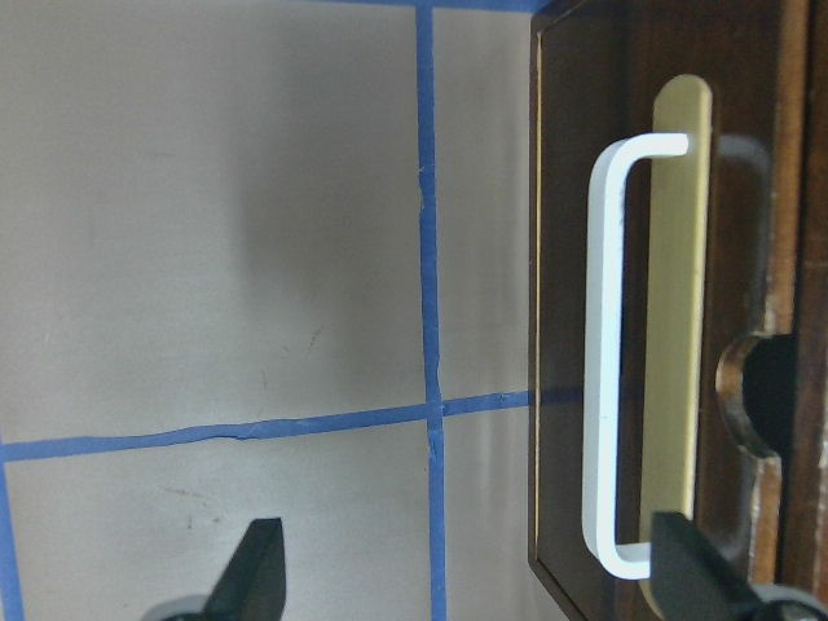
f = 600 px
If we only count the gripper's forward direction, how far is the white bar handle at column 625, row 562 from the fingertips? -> 6.8 centimeters.
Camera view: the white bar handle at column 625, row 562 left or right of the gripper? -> Right.
